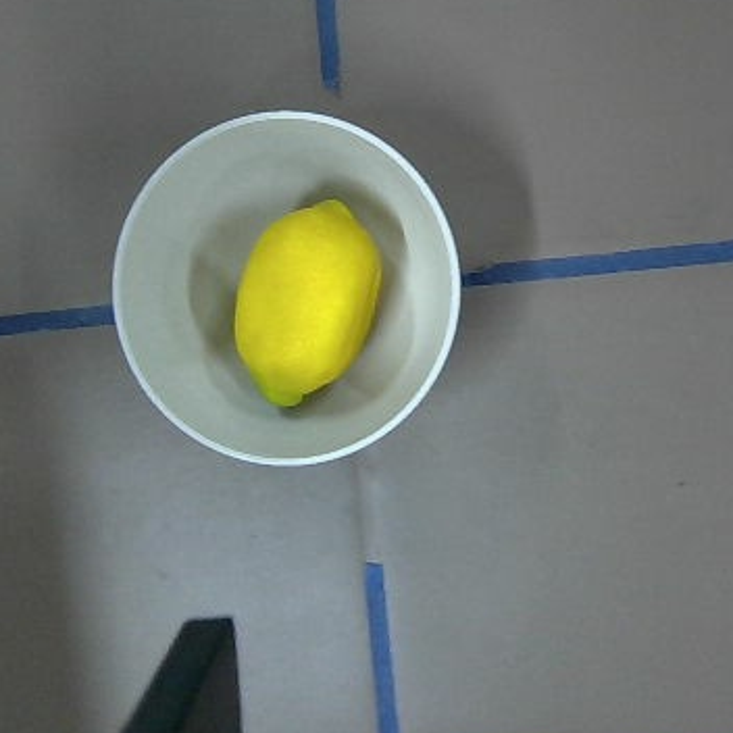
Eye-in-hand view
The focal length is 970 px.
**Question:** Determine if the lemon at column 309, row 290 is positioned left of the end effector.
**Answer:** Yes.

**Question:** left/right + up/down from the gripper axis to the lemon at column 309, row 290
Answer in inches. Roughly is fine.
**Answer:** Left 3 inches, then up 1 inch.

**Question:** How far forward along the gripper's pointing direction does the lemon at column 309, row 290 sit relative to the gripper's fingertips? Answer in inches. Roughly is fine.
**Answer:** 10 inches.

